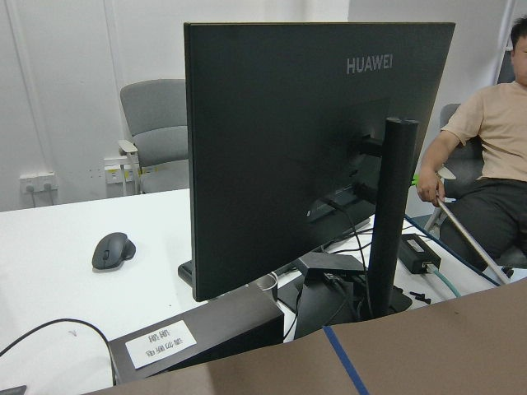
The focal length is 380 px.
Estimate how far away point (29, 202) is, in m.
2.131
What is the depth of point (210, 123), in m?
0.366
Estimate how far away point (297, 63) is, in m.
0.407
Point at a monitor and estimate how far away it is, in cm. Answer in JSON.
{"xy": [313, 147], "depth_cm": 47.5}
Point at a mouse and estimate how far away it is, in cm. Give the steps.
Position in the image: (112, 248)
Opposite edges: (91, 263), (130, 240)
Span in the image = sqrt((130 - 91)^2 + (263 - 240)^2) = 45 px
Real span ≈ 8.7 cm
Distance from the camera = focal length * real span / span in the image = 380 * 8.7 / 45 = 73.5 cm
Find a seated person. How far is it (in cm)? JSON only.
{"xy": [502, 155], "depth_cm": 148.1}
